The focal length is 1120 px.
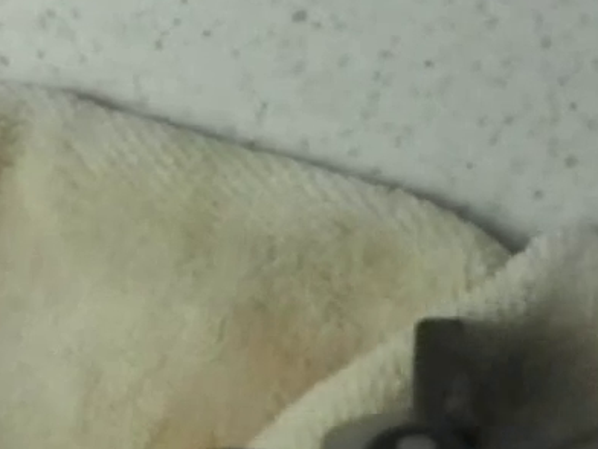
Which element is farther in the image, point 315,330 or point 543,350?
point 315,330

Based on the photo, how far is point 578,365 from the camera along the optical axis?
168 mm

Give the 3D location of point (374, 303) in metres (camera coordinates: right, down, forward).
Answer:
(0.013, 0.013, 0.190)

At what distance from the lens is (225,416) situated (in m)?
0.205

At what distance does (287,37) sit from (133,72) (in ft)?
0.098

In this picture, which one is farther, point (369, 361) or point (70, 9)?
point (70, 9)

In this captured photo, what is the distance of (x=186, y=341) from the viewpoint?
0.204 meters

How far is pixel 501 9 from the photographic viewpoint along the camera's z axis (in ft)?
0.593

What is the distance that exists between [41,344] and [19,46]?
55 millimetres

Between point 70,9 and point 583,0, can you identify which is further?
point 70,9

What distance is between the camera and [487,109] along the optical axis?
0.185 metres

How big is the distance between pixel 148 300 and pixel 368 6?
65mm

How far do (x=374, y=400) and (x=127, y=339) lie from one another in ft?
0.176

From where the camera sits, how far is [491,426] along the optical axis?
0.171 meters

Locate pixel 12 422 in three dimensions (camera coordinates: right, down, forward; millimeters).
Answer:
(-54, 38, 219)

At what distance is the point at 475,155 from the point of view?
0.615 feet

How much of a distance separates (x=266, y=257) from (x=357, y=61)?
0.037 m

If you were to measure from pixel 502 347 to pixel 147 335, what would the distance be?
69 mm

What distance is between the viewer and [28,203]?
205 mm

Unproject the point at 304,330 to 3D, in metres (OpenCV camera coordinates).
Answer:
(0.001, 0.019, 0.196)

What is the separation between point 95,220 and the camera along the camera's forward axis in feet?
0.663
